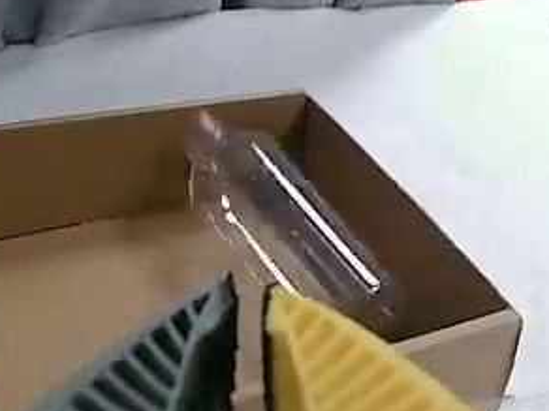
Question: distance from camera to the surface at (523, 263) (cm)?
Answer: Somewhere near 36.0 cm.

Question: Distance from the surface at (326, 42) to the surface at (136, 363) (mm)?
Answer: Looks like 430 mm.

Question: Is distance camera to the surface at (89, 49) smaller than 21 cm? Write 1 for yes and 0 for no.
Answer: 0

